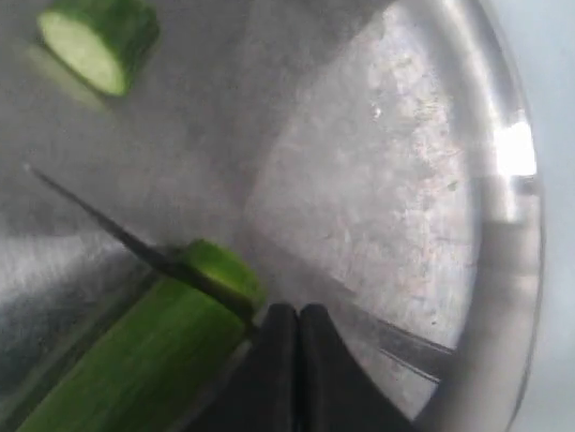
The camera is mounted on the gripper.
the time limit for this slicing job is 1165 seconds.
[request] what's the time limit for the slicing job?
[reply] 1165 seconds
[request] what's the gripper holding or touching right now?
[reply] a thin knife-like blade
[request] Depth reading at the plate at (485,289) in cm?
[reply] Roughly 21.2 centimetres.
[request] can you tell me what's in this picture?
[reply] a dark gripper holds a thin blade against a green cucumber-like vegetable in a round metal dish, with a cut piece lying nearby.
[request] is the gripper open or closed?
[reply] it looks closed, with its dark tips close together.
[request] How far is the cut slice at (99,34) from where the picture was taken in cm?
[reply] Around 12.2 centimetres.
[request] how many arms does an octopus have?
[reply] eight
